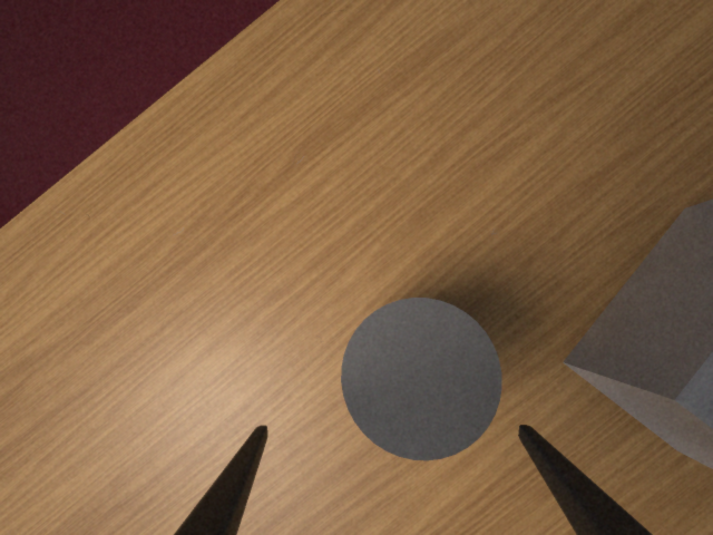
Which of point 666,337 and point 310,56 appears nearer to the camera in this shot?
point 666,337

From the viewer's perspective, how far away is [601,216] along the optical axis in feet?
0.508

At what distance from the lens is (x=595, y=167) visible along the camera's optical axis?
157mm

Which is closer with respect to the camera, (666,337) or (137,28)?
(666,337)

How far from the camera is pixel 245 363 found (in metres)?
0.164

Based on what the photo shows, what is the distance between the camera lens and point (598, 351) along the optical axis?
13.3 cm

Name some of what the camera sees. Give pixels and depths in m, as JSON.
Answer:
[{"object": "cylinder", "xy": [421, 379], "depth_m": 0.104}]

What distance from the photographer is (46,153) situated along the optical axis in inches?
49.56

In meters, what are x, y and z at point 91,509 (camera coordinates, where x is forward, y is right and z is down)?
(0.165, -0.113, 0.104)

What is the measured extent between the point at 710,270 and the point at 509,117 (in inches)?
3.57

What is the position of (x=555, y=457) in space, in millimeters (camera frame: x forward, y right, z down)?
(85, 44, 42)

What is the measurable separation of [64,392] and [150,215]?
0.088 m

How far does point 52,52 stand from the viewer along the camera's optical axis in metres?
1.295

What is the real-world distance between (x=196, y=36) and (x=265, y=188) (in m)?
1.375

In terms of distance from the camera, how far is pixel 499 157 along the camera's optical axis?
16.2cm

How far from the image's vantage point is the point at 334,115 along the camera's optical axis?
17.1cm

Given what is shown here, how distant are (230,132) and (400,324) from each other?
125 mm

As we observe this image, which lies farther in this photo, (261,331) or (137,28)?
(137,28)
